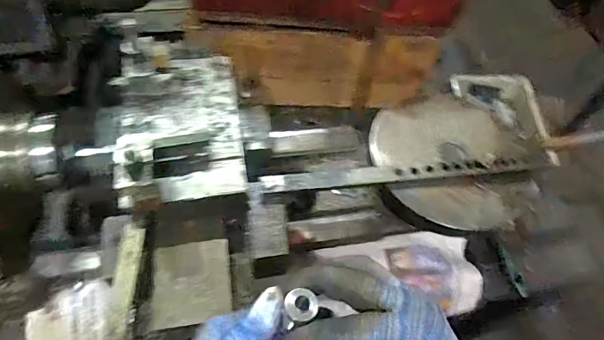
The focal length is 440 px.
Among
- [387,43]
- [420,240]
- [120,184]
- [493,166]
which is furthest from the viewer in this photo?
[387,43]

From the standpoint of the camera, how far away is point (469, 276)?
583 millimetres

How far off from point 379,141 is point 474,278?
0.744ft

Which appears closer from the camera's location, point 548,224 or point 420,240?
point 420,240

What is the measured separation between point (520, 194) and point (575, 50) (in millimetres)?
1216

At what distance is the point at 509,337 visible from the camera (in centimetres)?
114.2

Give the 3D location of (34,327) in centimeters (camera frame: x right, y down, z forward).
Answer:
(-30.3, 17.8, 49.9)

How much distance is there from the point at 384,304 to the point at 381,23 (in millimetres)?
404

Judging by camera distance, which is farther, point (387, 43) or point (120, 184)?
point (387, 43)

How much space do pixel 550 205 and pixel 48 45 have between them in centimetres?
167.8

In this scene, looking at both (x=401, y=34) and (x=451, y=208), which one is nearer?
(x=451, y=208)

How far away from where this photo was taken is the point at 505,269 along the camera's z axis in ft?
1.935

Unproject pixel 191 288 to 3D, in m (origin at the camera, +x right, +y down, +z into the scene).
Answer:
(-0.099, 0.106, 0.395)

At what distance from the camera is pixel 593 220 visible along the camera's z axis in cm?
160.7

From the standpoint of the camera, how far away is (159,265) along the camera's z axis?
1.336ft

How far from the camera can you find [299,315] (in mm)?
266

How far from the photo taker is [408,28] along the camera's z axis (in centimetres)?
57.5

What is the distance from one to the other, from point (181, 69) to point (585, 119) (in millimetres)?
1562

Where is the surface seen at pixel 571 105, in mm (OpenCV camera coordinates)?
(974, -233, 1601)

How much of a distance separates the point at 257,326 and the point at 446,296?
0.366m

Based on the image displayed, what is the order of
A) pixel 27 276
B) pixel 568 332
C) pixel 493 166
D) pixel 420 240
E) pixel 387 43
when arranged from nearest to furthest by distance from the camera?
pixel 27 276
pixel 493 166
pixel 420 240
pixel 387 43
pixel 568 332

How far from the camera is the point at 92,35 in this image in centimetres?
62.0

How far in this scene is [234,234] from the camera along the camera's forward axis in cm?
44.4
